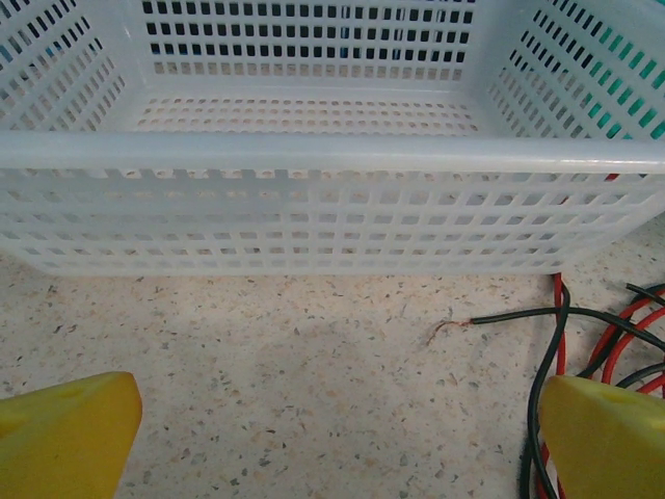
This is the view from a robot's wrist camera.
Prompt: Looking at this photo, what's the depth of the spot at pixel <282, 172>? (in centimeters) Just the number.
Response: 11.9

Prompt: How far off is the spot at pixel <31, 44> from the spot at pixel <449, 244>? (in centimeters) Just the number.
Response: 24.8

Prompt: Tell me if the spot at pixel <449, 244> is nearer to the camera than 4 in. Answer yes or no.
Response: no

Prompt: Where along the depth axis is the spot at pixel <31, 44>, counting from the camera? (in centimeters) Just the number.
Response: 22.2

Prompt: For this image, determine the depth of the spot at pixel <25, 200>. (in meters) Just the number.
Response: 0.133

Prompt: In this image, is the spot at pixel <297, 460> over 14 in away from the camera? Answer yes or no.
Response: no

